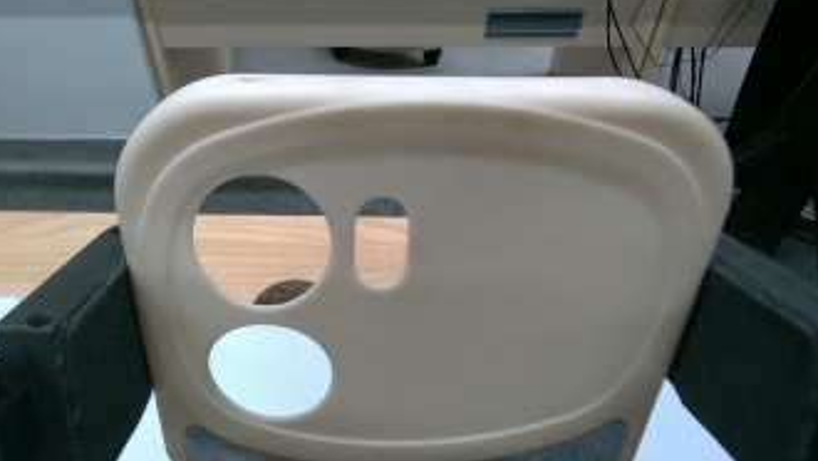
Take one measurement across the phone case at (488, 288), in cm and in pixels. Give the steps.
True size ≈ 8.1 cm
Edges: (135, 288), (697, 288)
Size in the image = 697 - 135 = 562 px
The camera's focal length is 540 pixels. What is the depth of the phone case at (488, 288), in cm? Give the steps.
Depth = focal length · true size / size in the image = 540 · 8.1 / 562 = 7.8 cm
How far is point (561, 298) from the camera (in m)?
0.08
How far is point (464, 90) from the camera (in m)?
0.07
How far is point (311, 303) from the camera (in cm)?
7.8
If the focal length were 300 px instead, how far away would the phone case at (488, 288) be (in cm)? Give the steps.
Depth = focal length · true size / size in the image = 300 · 8.1 / 562 = 4.3 cm
